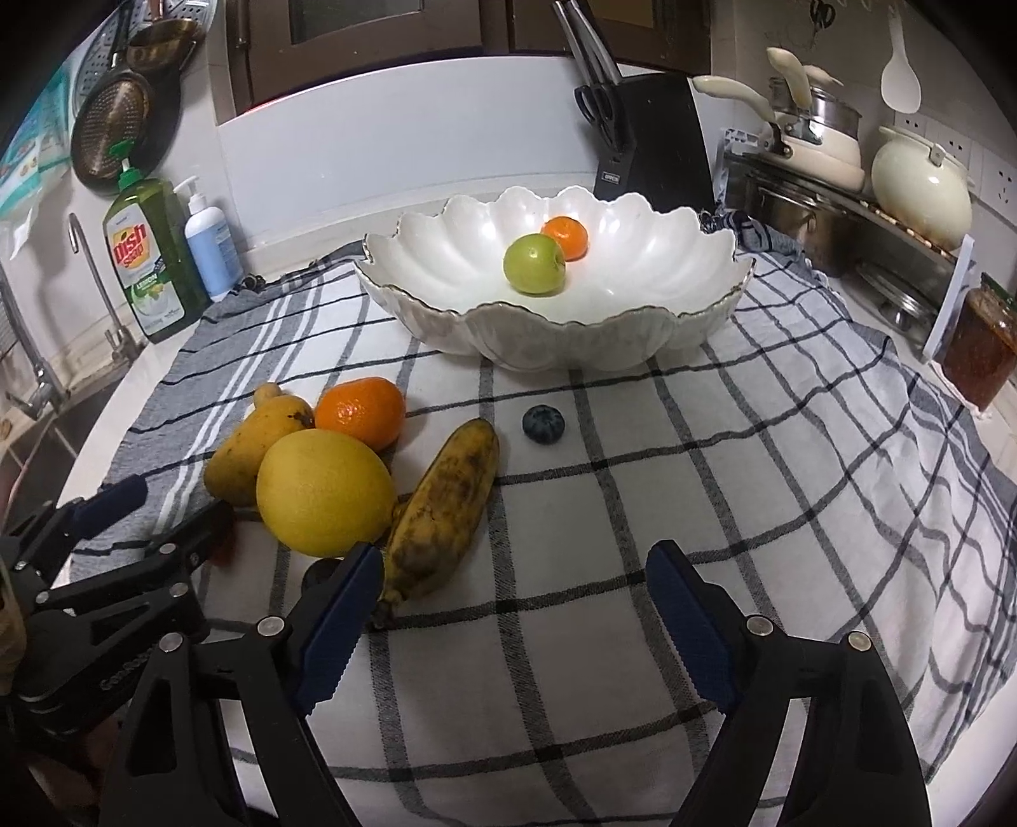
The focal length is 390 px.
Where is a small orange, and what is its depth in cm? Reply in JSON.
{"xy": [365, 409], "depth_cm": 17.8}
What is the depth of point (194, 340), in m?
0.321
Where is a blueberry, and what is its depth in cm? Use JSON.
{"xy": [541, 423], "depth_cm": 19.5}
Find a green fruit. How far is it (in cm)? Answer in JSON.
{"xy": [534, 259], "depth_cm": 27.3}
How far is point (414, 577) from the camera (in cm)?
13.2
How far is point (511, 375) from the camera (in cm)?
24.2
